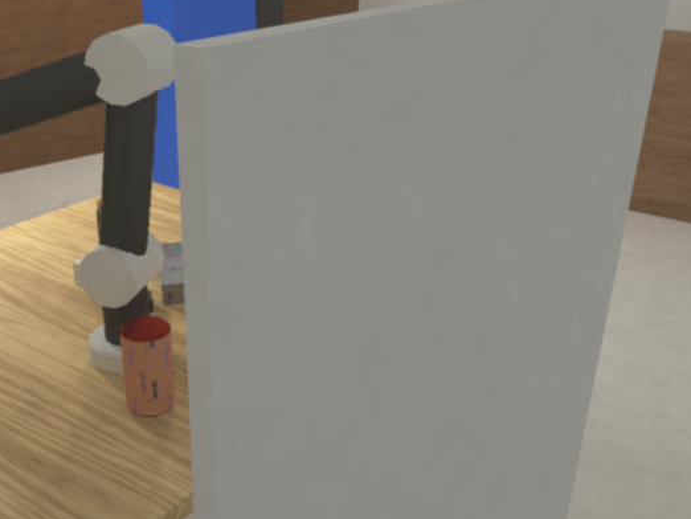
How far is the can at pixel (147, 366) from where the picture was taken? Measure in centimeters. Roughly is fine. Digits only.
100

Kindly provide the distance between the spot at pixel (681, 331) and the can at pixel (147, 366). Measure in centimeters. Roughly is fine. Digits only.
208

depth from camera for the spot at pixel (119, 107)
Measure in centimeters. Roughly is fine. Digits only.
98

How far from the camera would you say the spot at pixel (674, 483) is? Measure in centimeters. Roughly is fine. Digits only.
193

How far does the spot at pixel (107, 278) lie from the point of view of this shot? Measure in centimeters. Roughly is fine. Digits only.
107

